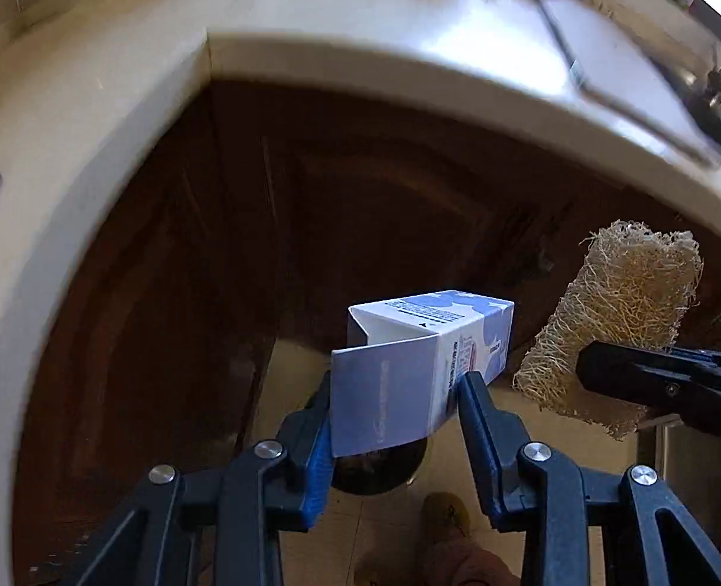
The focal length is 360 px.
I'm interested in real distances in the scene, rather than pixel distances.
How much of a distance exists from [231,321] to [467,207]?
1.199ft

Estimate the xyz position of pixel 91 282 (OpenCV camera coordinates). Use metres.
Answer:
(-0.171, -0.006, 0.185)

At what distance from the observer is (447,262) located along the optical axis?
1.284 feet

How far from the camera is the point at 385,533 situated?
0.69 metres

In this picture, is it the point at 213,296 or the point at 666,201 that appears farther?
the point at 213,296

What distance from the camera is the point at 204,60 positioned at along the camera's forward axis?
198 mm

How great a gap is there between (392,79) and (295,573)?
0.88m

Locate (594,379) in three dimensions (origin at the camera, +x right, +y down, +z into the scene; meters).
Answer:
(0.075, 0.029, 0.098)

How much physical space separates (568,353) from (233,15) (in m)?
0.30

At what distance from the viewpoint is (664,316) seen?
10.1 cm

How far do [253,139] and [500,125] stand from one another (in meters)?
0.20

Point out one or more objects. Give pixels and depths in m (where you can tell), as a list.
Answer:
- cream countertop (374, 49): 0.193 m
- loofah (617, 310): 0.110 m
- dark round bin (377, 467)

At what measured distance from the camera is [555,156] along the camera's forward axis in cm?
22.7

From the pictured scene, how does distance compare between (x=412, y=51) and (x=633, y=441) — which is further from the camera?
(x=633, y=441)

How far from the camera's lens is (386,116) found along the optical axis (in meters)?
0.24

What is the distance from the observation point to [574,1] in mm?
392

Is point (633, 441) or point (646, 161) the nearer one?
point (646, 161)

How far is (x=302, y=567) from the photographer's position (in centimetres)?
63.2
